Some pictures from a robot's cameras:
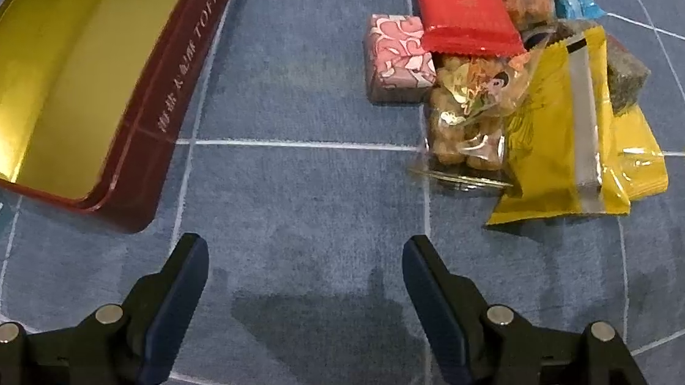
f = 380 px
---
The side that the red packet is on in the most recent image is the right.
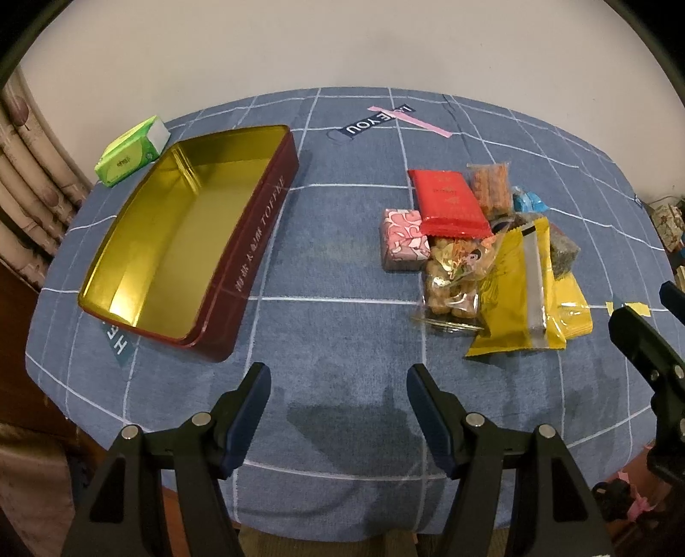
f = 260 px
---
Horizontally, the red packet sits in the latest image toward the right.
